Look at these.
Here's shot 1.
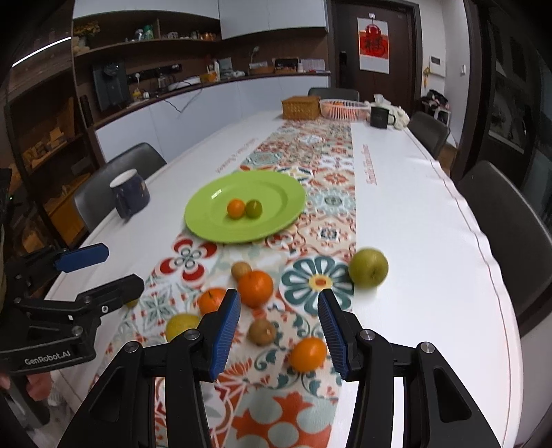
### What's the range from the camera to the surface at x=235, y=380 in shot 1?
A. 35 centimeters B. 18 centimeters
B. 18 centimeters

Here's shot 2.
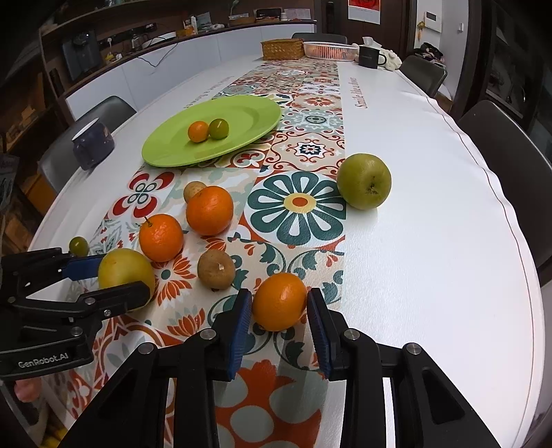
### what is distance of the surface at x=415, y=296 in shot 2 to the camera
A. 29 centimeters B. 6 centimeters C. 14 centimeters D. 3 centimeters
C. 14 centimeters

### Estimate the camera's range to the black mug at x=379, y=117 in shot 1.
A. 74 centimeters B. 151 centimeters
A. 74 centimeters

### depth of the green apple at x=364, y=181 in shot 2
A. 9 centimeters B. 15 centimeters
B. 15 centimeters

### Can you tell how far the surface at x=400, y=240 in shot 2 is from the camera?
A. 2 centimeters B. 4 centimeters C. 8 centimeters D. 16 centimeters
D. 16 centimeters

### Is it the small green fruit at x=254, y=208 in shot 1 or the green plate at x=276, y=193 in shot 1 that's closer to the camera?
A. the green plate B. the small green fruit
B. the small green fruit

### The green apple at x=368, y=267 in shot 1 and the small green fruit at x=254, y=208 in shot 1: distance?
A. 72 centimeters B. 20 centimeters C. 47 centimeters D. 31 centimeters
B. 20 centimeters

